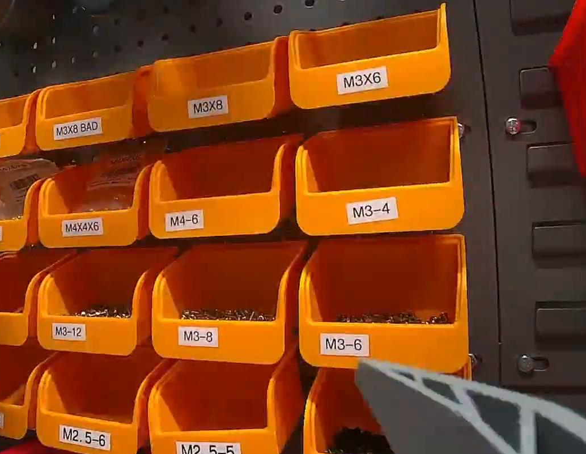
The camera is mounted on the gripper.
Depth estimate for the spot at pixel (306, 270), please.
34.1 cm
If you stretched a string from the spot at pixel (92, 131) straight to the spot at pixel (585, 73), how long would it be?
30.7 cm
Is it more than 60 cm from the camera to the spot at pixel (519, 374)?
no
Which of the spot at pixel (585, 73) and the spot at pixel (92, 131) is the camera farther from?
the spot at pixel (92, 131)
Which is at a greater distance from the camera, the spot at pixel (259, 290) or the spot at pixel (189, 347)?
the spot at pixel (259, 290)
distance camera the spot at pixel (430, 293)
37.8 cm
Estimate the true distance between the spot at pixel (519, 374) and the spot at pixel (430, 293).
7.5 cm
